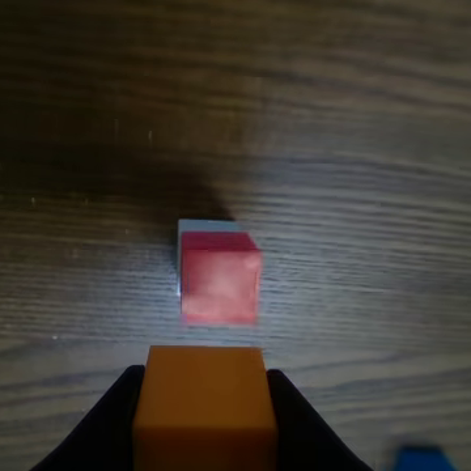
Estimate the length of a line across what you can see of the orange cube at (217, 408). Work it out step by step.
Actual span ≈ 2.5 cm
Edge pixels: (138, 408), (271, 408)
Span in the image = 271 - 138 = 133 px
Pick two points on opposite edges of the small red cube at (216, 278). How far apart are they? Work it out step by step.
Actual span ≈ 2.4 cm
Edge pixels: (182, 278), (259, 278)
Span in the image = 259 - 182 = 77 px
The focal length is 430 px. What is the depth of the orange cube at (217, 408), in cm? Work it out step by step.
Distance from the camera = focal length · actual span / span in the image = 430 · 2.5 / 133 = 8.1 cm
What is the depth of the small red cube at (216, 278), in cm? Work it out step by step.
Distance from the camera = focal length · actual span / span in the image = 430 · 2.4 / 77 = 13.4 cm
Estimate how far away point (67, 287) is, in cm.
19.1
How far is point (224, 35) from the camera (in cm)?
17.0
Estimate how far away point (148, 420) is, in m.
0.077
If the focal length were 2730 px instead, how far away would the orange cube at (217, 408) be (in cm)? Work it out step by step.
Distance from the camera = focal length · actual span / span in the image = 2730 · 2.5 / 133 = 51.3 cm
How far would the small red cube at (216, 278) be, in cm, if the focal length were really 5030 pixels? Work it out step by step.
Distance from the camera = focal length · actual span / span in the image = 5030 · 2.4 / 77 = 156.8 cm
